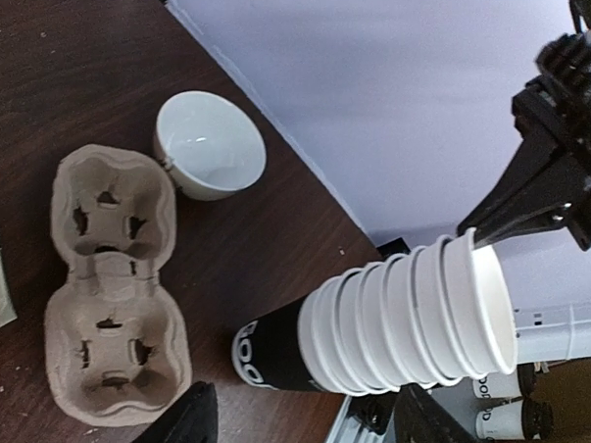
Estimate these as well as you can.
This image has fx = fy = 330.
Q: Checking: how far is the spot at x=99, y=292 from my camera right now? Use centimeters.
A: 20.3 cm
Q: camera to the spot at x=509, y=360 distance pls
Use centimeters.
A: 14.6 cm
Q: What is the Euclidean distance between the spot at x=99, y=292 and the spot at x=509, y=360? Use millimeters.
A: 267 mm
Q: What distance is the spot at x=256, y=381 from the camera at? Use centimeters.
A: 25.1 cm
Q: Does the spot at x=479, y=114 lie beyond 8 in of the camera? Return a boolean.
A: True
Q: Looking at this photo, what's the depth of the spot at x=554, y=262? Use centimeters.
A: 44.1 cm
